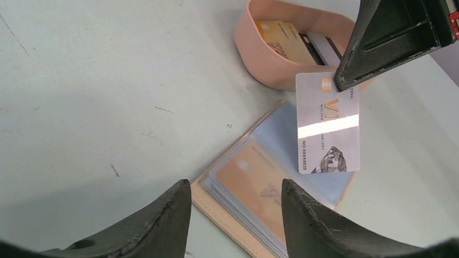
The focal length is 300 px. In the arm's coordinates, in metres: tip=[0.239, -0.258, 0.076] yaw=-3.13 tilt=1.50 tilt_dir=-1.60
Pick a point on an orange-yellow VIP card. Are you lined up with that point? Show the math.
Orange-yellow VIP card: at (251, 174)
Going straight down, the gripper lands at: (192, 232)
Offset right in the image ≈ 0.043 m
Offset up in the image ≈ 0.051 m
Image right, in the arm's axes = (cos(yaw), sin(yaw)) = (cos(-3.13), sin(-3.13)) = (-1.000, -0.012)
Image up, in the arm's axes = (-sin(yaw), cos(yaw)) = (0.012, -1.000)
Move = offset right × image right + offset up × image up = 0.043 × (-1.000, -0.012) + 0.051 × (0.012, -1.000) = (-0.042, -0.052) m
Target = tip + move = (0.239, -0.258) + (-0.042, -0.052) = (0.197, -0.310) m
Length of the move = √((-0.042)² + (-0.052)²) = 0.067 m
Lined up (within 0.02 m)? 0.067 ≥ 0.02, so no
